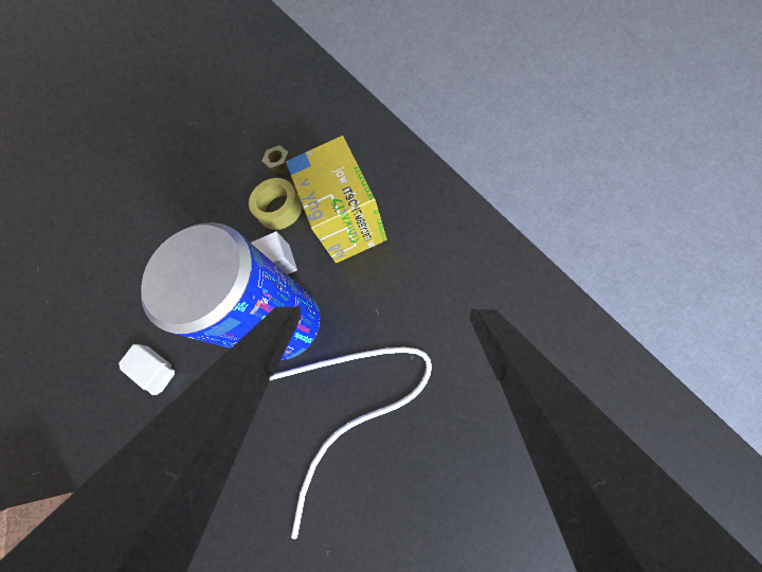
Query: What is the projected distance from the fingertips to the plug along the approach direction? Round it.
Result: 12 cm in the pointing direction.
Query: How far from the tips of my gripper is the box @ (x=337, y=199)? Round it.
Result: Distance is 15 cm.
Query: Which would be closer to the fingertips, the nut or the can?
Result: Closest is the can.
